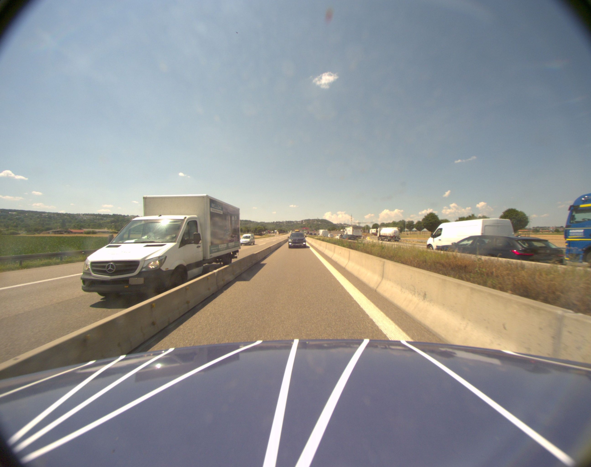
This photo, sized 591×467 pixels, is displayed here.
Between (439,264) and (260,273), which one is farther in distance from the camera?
(260,273)

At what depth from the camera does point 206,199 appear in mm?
7172

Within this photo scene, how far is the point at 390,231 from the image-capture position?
157 feet

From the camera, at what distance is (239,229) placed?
36.8ft

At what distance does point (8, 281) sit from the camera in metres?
8.82

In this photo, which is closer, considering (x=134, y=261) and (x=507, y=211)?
(x=134, y=261)

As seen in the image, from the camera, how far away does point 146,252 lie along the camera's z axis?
17.3 ft

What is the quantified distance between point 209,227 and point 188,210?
2.96 feet

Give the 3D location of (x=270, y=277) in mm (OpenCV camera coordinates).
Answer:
(-1020, 1630, 8100)

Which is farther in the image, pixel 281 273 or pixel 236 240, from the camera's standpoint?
pixel 236 240

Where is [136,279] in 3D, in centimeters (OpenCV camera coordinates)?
(-374, 102, 484)

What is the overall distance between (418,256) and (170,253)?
7.16 m

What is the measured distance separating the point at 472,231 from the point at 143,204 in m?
17.0

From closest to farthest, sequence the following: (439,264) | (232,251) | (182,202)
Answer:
(439,264), (182,202), (232,251)

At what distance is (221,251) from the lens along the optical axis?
8.47 metres

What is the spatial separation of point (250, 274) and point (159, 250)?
3.97m

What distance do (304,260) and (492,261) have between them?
8521mm

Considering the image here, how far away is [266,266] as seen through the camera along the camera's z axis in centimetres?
1081

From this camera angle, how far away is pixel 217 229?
26.5 feet

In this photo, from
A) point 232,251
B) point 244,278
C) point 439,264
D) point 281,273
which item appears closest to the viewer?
point 439,264

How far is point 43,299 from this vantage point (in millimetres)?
5984

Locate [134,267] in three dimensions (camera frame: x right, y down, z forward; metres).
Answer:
(-3.80, 0.73, 4.85)

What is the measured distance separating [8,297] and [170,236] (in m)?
4.85
